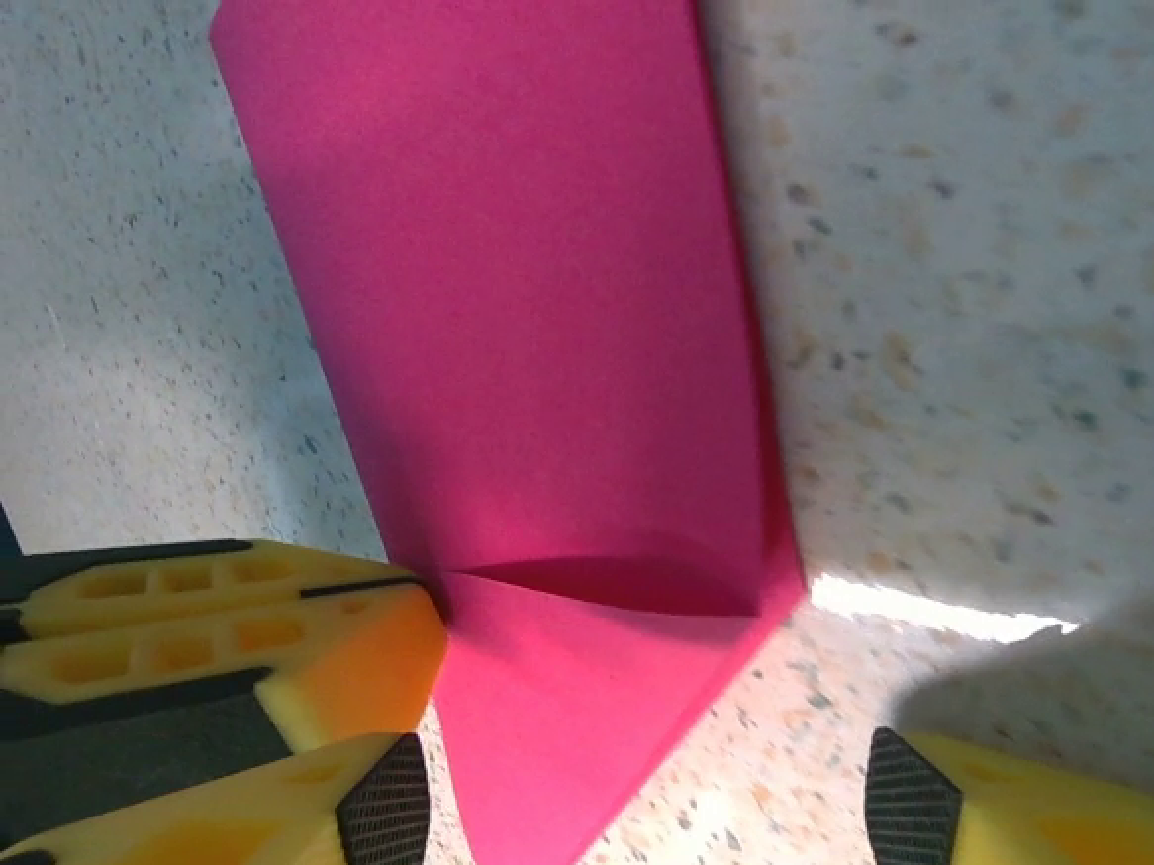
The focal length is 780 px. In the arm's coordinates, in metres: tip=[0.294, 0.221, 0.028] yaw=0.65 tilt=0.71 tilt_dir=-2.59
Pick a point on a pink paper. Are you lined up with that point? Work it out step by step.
Pink paper: pixel (495, 173)
Spot straight below the gripper: (739, 692)
Error right in the picture ≈ -0.040 m
Error up in the picture ≈ 0.067 m
Picture right, in the arm's axes = (cos(yaw), sin(yaw)) = (cos(0.65), sin(0.65)) = (0.796, 0.605)
Picture up, in the arm's axes = (-sin(yaw), cos(yaw)) = (-0.605, 0.796)
Move = error right × picture right + error up × picture up = -0.040 × (0.796, 0.605) + 0.067 × (-0.605, 0.796) = (-0.072, 0.029) m
New position = tip + move = (0.294, 0.221) + (-0.072, 0.029) = (0.222, 0.250) m
Length of the move = √((-0.072)² + 0.029²) = 0.078 m
Lined up (within 0.02 m)? 0.078 ≥ 0.02, so no
